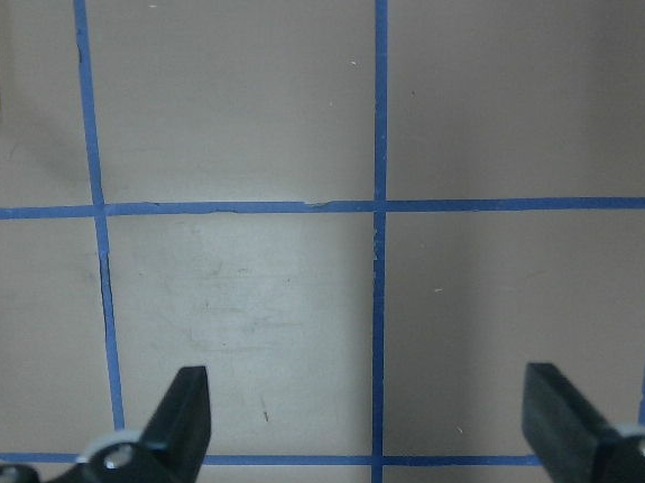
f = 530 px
**Question:** What's the distance to the point at (376, 360) from the camera position (m)? Format: JSON
**Answer:** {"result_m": 0.466}

**Question:** Can you tell how far the point at (399, 96) is from the camera (m)? Format: JSON
**Answer:** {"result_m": 0.424}

**Question:** What's the depth to the point at (168, 50) (m)? Format: JSON
**Answer:** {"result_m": 0.424}

**Question:** Give me the depth of the point at (530, 68). [m] Format: JSON
**Answer:** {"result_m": 0.416}

